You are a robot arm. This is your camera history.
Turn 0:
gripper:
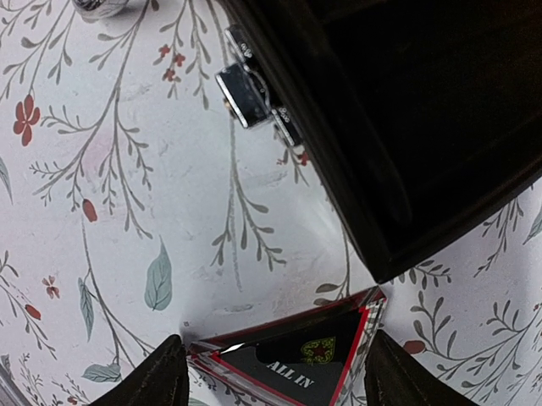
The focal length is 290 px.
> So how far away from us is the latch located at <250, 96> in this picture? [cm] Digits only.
5.1
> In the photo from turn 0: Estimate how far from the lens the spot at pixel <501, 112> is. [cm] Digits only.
6.7
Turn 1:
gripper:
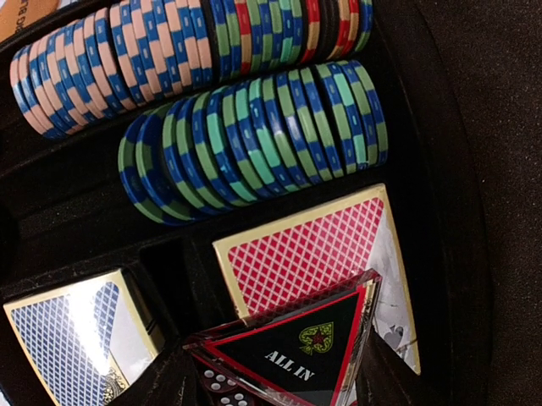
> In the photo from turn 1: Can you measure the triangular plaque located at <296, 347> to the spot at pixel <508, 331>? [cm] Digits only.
9.4
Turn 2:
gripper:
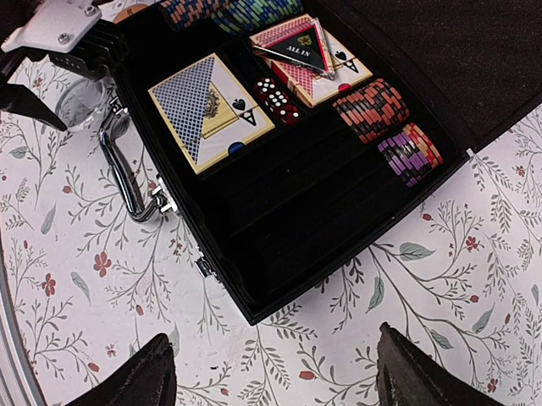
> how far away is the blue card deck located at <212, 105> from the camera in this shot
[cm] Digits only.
20.3
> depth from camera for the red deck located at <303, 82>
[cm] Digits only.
20.9
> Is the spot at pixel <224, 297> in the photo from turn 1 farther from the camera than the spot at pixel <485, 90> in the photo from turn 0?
Yes
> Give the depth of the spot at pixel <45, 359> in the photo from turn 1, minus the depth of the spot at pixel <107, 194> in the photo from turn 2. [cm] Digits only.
-13.1
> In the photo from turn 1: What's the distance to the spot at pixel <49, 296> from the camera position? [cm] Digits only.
8.2
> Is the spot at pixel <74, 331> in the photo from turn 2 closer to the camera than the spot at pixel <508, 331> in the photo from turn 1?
No
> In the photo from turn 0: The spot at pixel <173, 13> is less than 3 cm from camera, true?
No
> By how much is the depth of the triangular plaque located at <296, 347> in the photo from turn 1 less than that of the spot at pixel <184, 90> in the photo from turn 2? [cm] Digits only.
11.9
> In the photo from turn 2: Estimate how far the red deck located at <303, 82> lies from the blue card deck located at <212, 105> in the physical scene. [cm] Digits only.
7.1
